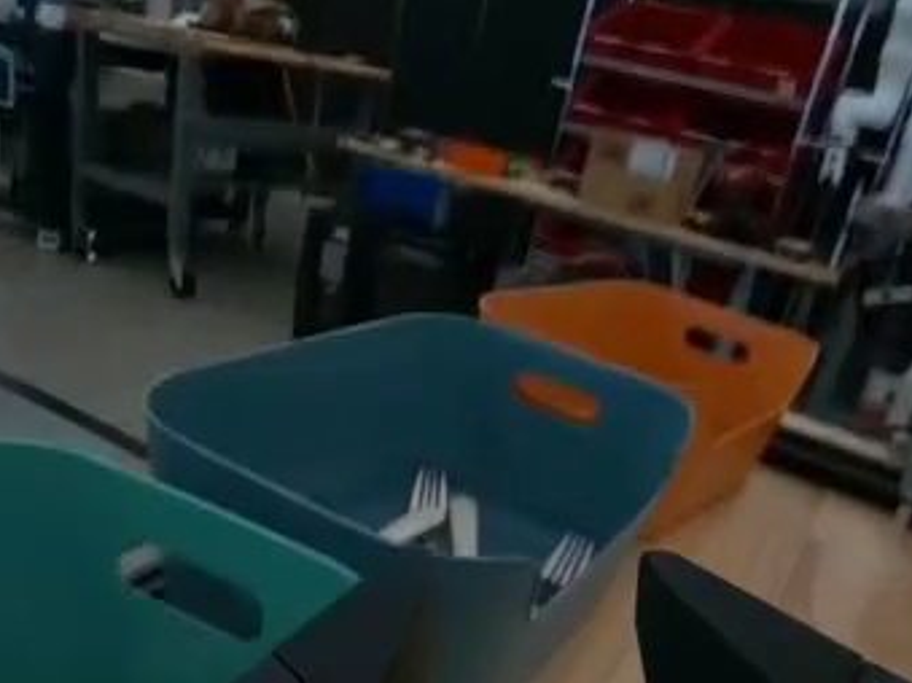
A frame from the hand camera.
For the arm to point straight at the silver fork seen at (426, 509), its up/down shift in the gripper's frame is 16.8 cm down.
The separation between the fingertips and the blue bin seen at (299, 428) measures 37.1 cm.
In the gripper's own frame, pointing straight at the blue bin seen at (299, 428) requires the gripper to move down.
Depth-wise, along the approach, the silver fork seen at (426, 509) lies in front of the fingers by 40.4 cm.
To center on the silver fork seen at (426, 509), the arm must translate left.
